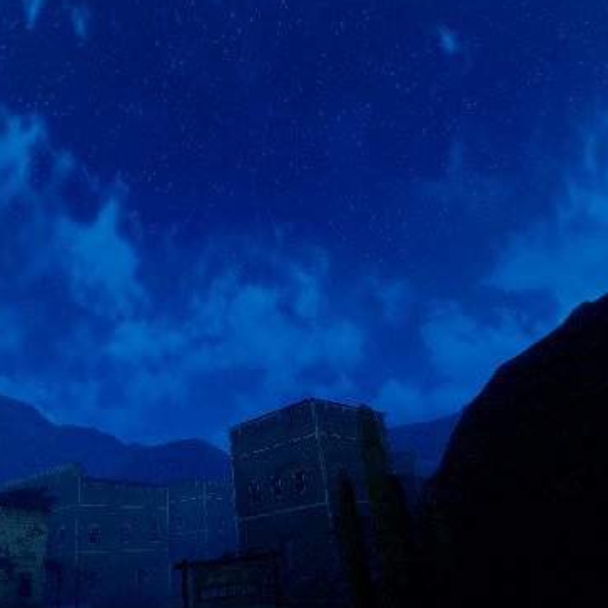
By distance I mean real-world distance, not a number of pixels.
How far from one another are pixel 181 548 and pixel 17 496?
35822mm

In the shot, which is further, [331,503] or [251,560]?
[331,503]

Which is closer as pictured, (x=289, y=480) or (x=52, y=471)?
(x=289, y=480)

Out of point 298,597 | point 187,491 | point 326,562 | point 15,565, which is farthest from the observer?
point 187,491

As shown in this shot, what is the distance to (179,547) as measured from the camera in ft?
228

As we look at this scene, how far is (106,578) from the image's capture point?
49.3 metres

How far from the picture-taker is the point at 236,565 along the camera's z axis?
54.1 feet

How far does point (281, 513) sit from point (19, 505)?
18.0m

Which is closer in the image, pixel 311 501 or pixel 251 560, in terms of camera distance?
pixel 251 560

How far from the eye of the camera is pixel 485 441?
11995mm

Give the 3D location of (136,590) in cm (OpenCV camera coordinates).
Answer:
(-1650, 2775, 5181)

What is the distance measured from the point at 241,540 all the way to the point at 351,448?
9.53 m

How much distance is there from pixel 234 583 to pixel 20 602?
23.0 metres

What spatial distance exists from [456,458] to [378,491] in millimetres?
4197

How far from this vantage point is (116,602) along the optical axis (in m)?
49.6

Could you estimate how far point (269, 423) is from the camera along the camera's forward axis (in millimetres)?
36953

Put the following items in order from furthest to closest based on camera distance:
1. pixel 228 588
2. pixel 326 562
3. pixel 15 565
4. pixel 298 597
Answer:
pixel 15 565, pixel 326 562, pixel 298 597, pixel 228 588

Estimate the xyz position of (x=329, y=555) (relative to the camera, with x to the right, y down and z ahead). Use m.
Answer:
(1.27, 14.27, 31.49)

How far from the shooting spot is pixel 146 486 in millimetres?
56906

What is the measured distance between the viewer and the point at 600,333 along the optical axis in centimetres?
1247

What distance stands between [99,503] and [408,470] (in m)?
30.7

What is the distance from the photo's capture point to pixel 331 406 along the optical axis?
36293 millimetres

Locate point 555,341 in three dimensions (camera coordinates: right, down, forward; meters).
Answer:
(5.85, 0.87, 13.43)
